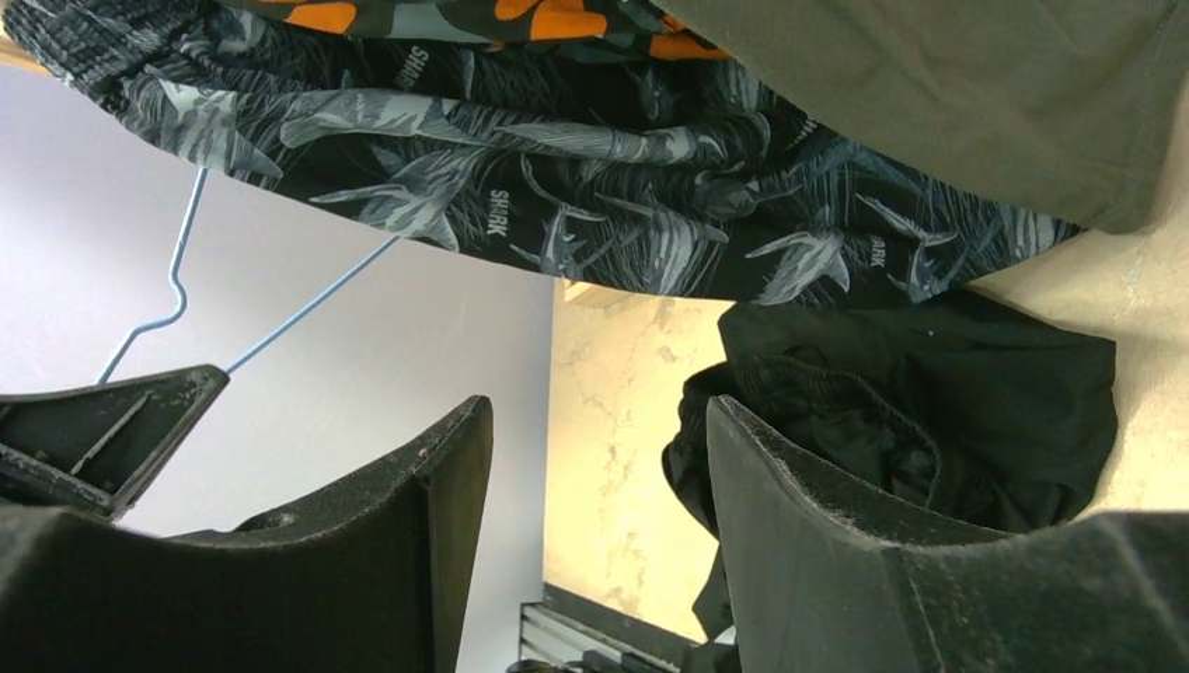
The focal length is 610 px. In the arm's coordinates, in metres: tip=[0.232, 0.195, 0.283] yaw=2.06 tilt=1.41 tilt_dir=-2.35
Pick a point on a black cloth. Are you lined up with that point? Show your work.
Black cloth: at (637, 175)
Where the gripper would land if lowered vertically: (1134, 472)
Gap right in the image ≈ -0.083 m
Gap up in the image ≈ 0.137 m
Image right, in the arm's axes = (cos(yaw), sin(yaw)) = (cos(2.06), sin(2.06)) = (-0.470, 0.883)
Image up, in the arm's axes = (-sin(yaw), cos(yaw)) = (-0.883, -0.470)
Move = gap right · image right + gap up · image up = -0.083 · (-0.470, 0.883) + 0.137 · (-0.883, -0.470) = (-0.082, -0.138) m
New position = tip + move = (0.232, 0.195) + (-0.082, -0.138) = (0.150, 0.057) m
Distance to move = √((-0.082)² + (-0.138)²) = 0.161 m
Lined up (within 0.02 m)? 0.161 ≥ 0.02, so no
